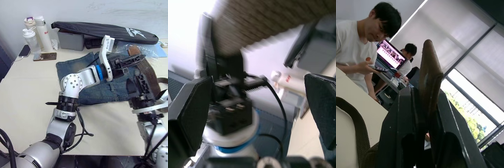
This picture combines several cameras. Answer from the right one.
Going straight from the person seen at column 350, row 45 to pixel column 440, row 104 covers 95.3 cm.
The Euclidean distance from pixel column 368, row 28 to pixel column 367, row 44 measures 12.8 cm.
The person seen at column 350, row 45 lies at roughly 86.4 cm from the camera.
